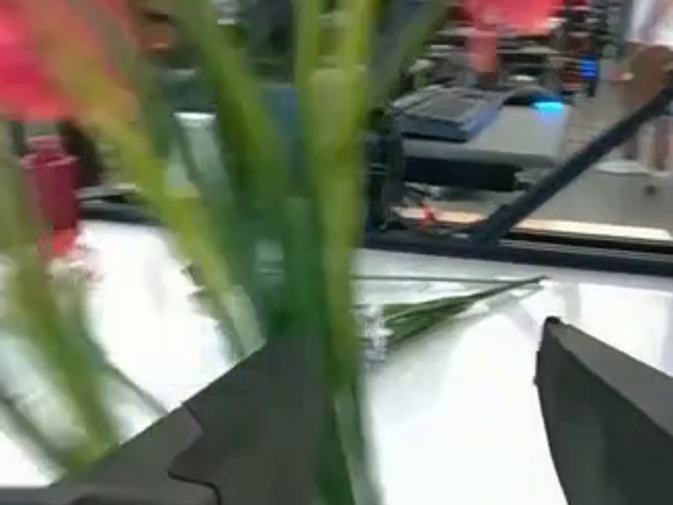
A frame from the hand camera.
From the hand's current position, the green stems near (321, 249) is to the left.
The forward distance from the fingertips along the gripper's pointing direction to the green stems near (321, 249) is 7 mm.
